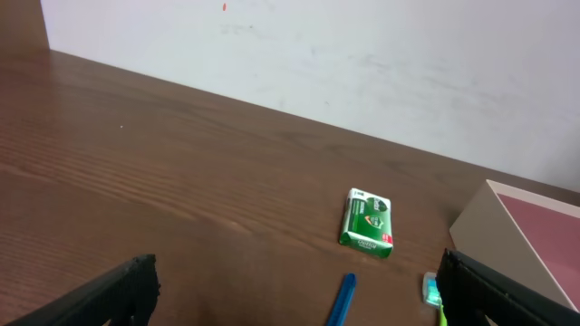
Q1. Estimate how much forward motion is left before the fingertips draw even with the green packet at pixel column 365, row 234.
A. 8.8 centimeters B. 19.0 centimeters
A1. B.

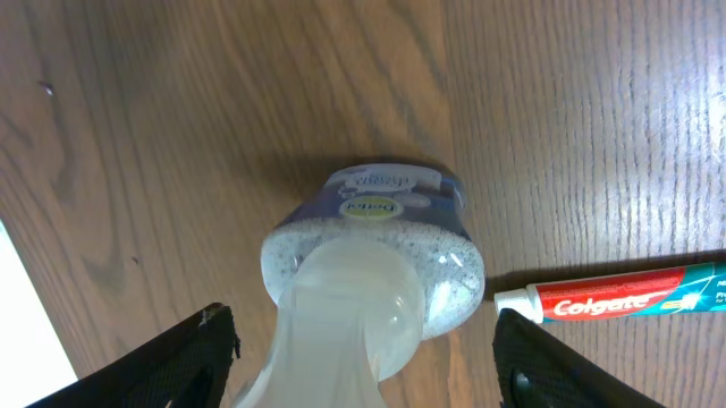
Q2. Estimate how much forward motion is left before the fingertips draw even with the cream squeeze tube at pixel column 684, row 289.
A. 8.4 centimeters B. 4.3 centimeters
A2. A.

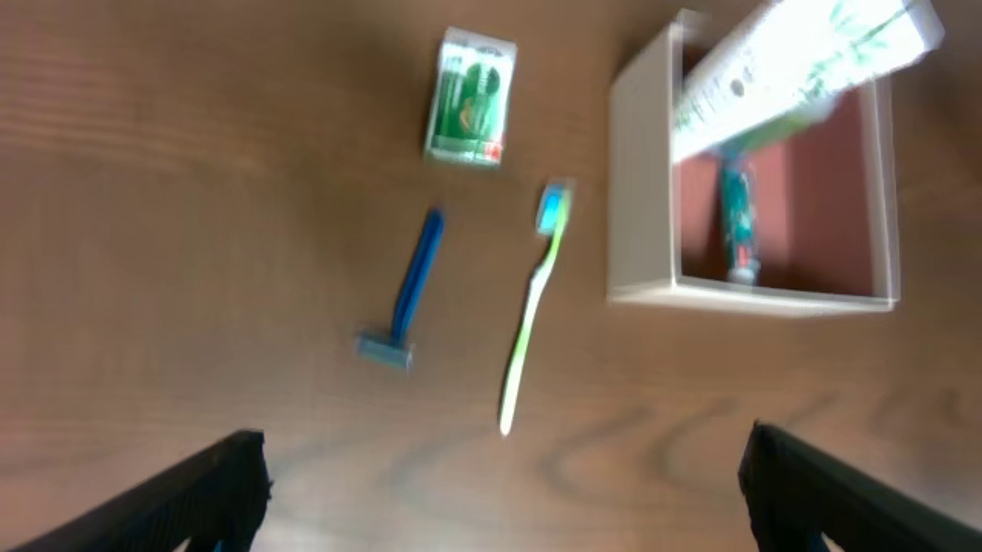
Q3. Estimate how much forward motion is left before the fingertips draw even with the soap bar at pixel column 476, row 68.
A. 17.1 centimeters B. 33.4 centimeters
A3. B.

